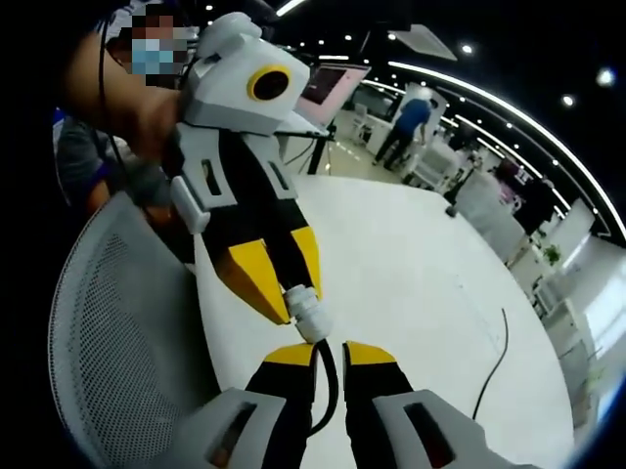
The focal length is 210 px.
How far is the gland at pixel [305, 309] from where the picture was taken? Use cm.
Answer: Approx. 10.2cm.
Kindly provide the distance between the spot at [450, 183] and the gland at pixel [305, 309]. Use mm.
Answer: Approx. 2789mm.
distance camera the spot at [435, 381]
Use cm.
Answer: Approx. 25.8cm.
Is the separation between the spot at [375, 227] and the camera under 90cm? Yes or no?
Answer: Yes.
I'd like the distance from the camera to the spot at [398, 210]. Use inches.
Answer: Approx. 26.2in.
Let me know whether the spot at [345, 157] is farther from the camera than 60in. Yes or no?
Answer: Yes.
